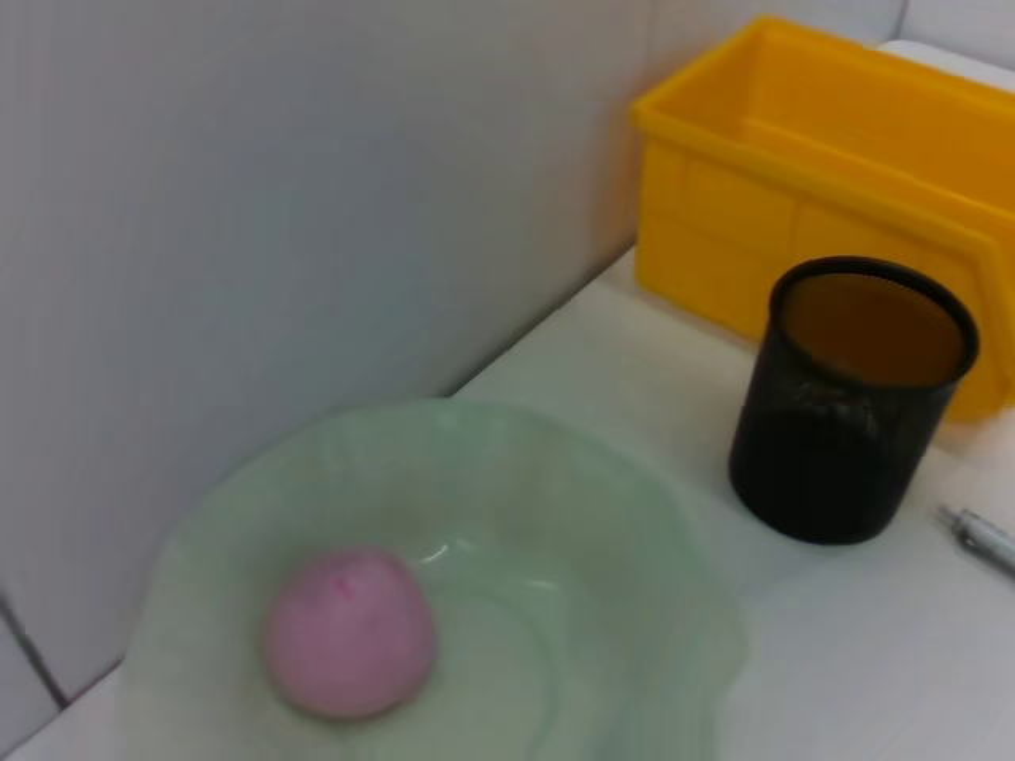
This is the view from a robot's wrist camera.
Estimate the true distance between the trash can at (823,206) and the peach at (348,633). In mm, please.
Approx. 289 millimeters.
Is the width of the pen holder above 130 millimeters?
No.
The length of the pen holder is what (mm)?
Approx. 128 millimeters.
Of the pen holder and the trash can, which one is farther from the camera?
The trash can.
